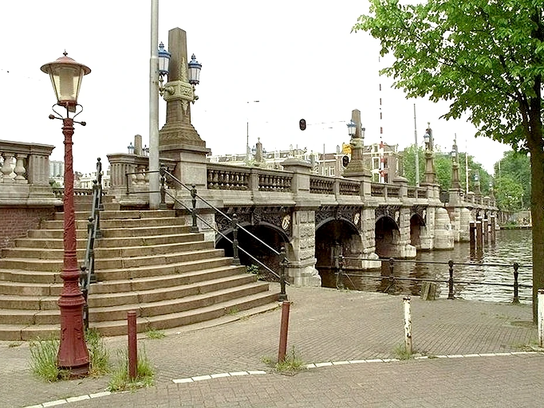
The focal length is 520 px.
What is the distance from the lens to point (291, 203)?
16907 millimetres

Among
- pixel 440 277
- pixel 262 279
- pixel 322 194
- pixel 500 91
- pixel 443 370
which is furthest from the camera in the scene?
pixel 440 277

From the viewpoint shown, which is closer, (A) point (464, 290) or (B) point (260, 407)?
(B) point (260, 407)

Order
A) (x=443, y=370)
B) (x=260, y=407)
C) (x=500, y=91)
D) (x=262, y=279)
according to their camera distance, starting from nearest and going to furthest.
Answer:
(x=260, y=407)
(x=443, y=370)
(x=500, y=91)
(x=262, y=279)

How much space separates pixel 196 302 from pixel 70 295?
342 cm

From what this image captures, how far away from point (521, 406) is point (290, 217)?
496 inches

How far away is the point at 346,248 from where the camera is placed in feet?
83.4

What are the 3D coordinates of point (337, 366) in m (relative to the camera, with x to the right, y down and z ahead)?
(0.83, 2.04, 6.51)

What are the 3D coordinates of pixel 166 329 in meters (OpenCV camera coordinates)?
(-1.71, 2.04, 8.38)

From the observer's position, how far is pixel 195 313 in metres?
8.90

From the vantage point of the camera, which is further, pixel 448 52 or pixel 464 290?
pixel 464 290

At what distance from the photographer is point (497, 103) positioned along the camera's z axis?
9.85 meters

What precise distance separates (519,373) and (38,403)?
5.48m

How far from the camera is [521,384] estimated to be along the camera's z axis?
593 centimetres

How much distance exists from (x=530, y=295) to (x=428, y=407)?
1550 cm

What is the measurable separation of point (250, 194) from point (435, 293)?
5662 millimetres

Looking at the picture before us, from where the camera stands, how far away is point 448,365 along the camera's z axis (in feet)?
21.7

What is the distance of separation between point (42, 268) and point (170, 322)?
8.72 feet

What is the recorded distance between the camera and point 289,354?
6.97m

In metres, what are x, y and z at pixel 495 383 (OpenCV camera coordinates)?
(2.57, 2.06, 5.94)

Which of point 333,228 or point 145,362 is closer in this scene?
point 145,362

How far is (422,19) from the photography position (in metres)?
9.73

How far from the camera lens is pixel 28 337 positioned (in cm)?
764
